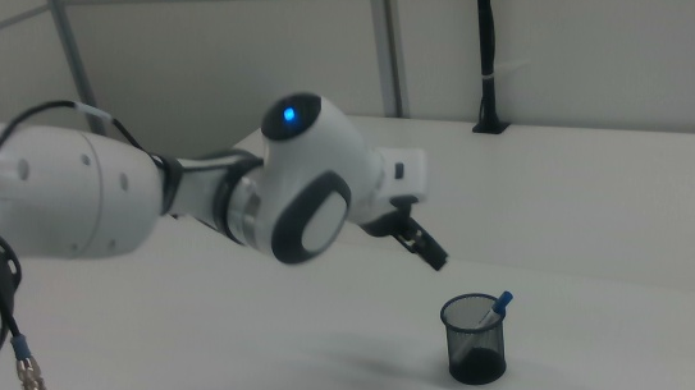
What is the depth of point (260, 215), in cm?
81.6
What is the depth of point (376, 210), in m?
0.909
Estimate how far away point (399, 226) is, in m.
0.970
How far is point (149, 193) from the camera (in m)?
0.654
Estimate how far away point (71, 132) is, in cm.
63.7
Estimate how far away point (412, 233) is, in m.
0.986
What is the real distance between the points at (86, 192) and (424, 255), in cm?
46.9
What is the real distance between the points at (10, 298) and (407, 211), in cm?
52.3
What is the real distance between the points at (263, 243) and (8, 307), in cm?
31.6
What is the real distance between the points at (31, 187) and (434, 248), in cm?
52.4
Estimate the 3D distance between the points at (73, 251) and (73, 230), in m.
0.025
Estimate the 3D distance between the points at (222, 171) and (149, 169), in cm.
20.2
